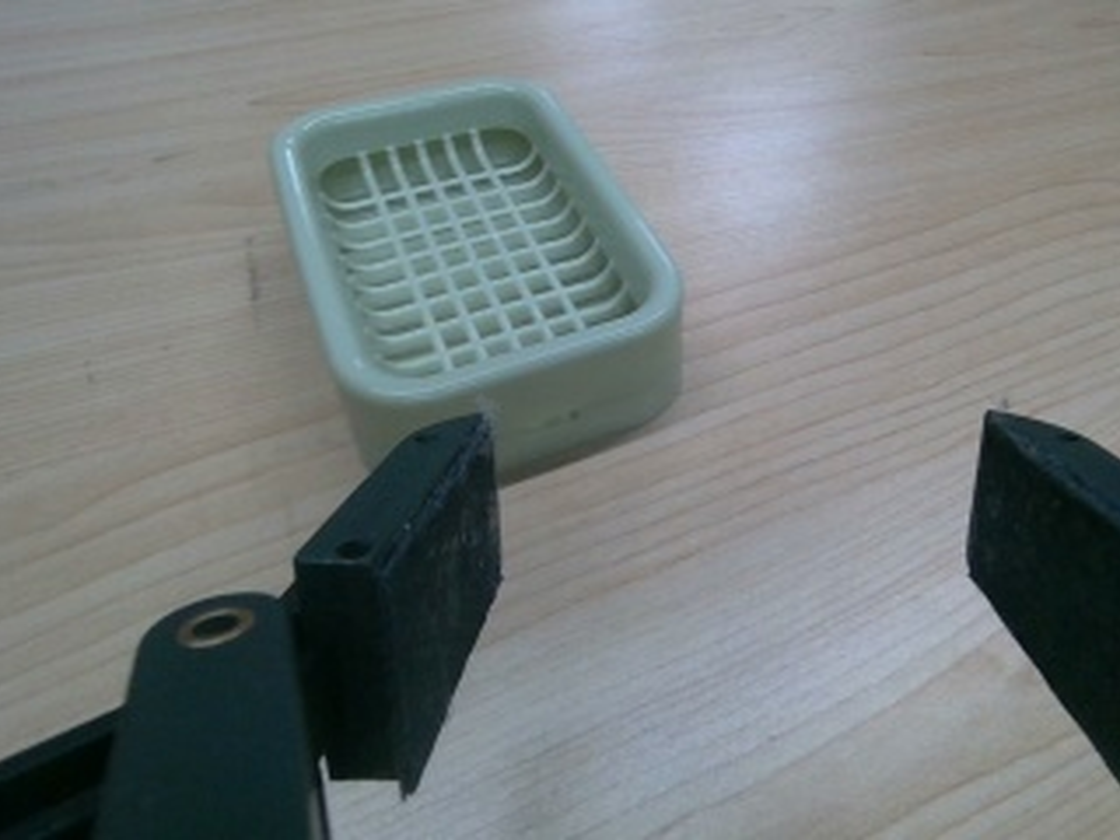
Can you estimate how wide the green soap dish at [491, 274] actually is in centimetres? Digits only.
8.0
What's the depth to the green soap dish at [491, 274] in centimetres? Digits only.
20.8
